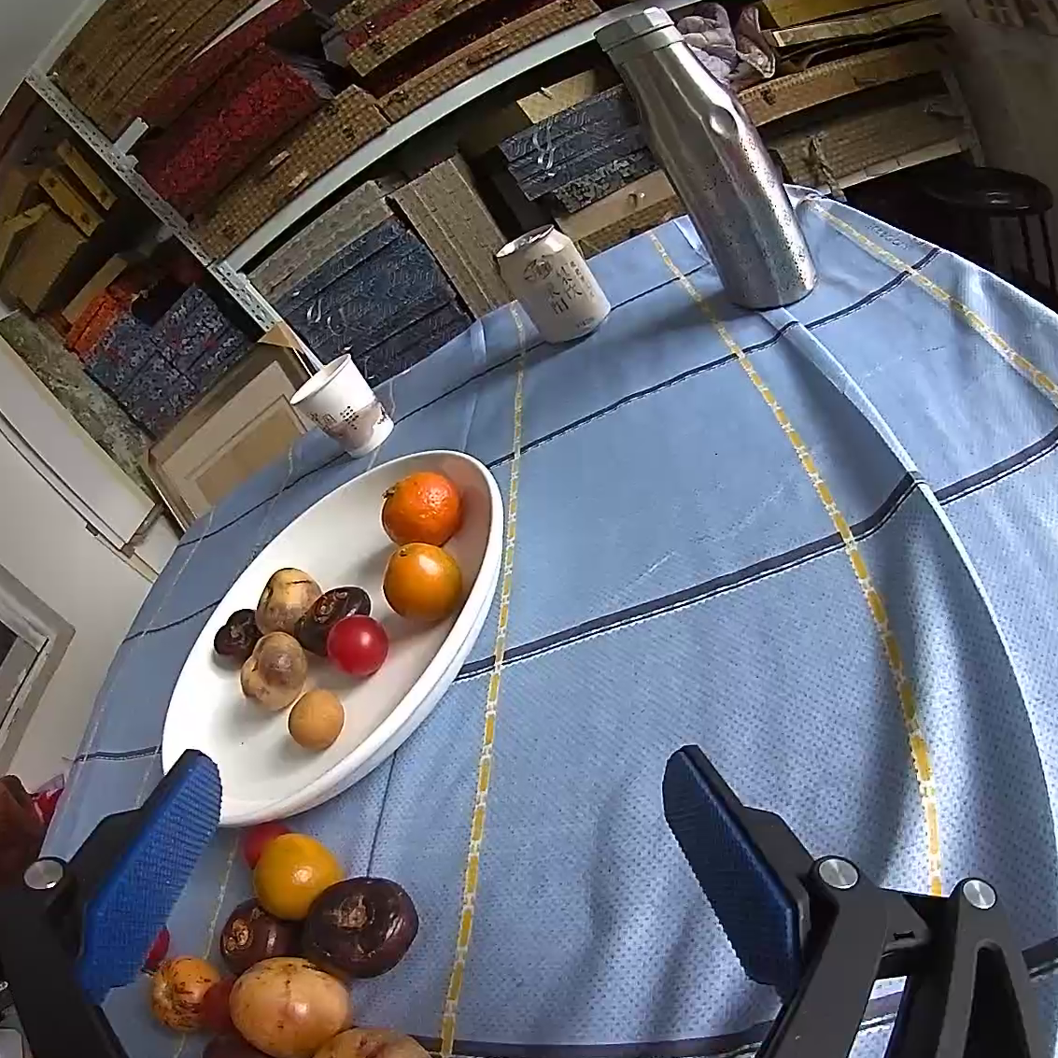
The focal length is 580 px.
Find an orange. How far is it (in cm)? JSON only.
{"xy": [422, 579], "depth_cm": 26.3}
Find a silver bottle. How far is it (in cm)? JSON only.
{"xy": [718, 166], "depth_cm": 24.2}
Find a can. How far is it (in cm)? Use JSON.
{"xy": [542, 267], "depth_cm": 38.1}
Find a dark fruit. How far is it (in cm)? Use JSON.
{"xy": [359, 929], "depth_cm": 17.6}
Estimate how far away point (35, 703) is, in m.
1.14
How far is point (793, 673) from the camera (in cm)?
16.4
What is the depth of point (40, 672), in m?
1.21
